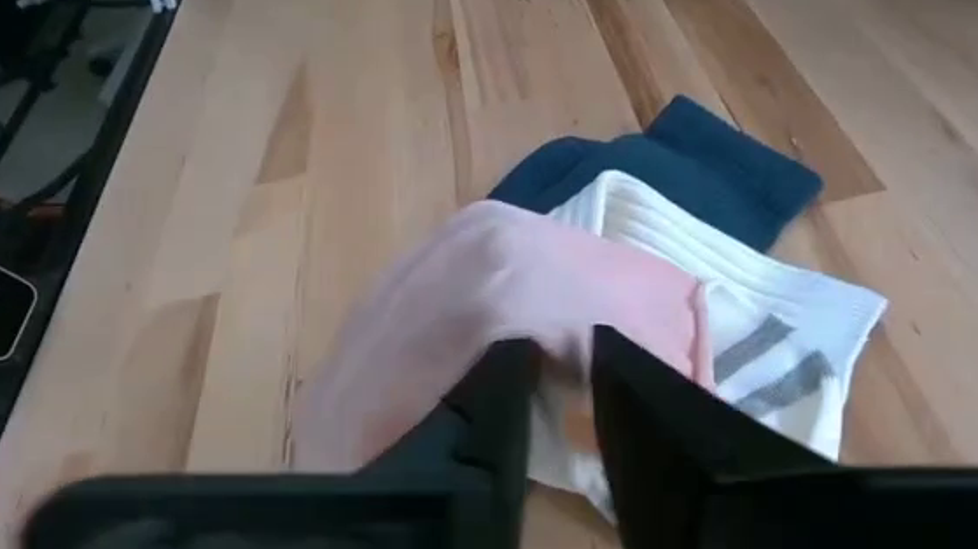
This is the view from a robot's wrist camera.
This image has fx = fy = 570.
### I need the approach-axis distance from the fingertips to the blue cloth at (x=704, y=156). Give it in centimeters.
approx. 16.3 centimeters

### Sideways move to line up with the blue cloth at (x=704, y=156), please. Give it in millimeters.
right by 77 millimeters

